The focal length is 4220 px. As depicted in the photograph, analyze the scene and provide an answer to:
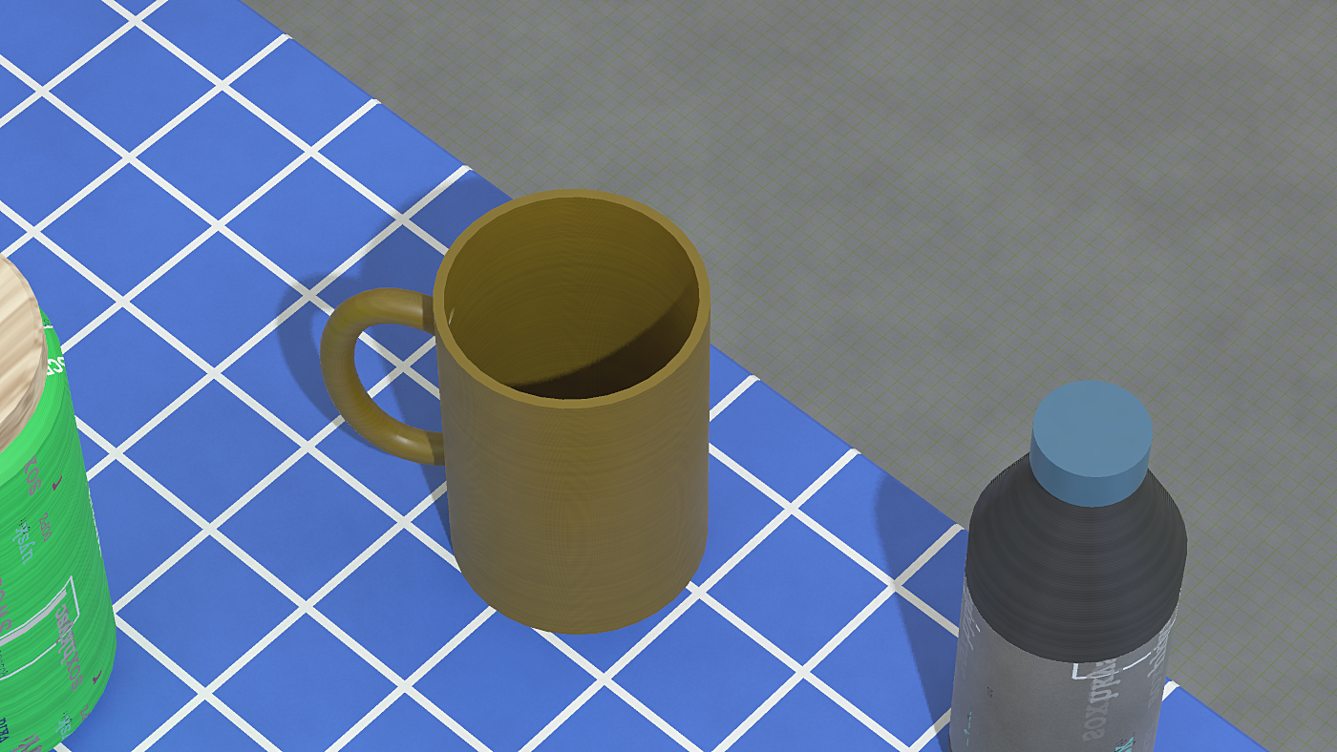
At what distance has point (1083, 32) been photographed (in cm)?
257.7

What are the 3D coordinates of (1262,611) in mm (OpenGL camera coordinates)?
(328, -130, -2325)

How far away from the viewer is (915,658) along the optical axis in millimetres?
1205

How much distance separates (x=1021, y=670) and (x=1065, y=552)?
4.6 centimetres

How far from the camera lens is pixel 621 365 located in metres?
1.22

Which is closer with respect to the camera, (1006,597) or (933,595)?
(1006,597)

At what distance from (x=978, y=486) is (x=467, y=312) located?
1223mm

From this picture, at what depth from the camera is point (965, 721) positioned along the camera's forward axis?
114.5cm

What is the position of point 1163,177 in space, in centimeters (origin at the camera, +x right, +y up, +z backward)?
(29.5, 11.8, -250.9)

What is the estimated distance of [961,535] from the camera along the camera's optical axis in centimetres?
123.0

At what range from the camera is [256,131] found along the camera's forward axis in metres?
1.32

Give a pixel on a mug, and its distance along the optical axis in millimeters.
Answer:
[550,470], 1145 millimeters

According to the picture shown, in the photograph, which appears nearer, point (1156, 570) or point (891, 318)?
point (1156, 570)

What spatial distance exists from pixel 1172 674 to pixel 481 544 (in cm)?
116.2

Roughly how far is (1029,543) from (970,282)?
54.96 inches

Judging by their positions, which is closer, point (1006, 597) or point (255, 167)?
point (1006, 597)

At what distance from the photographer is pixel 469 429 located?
3.775ft

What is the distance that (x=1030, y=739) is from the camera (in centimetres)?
112.4
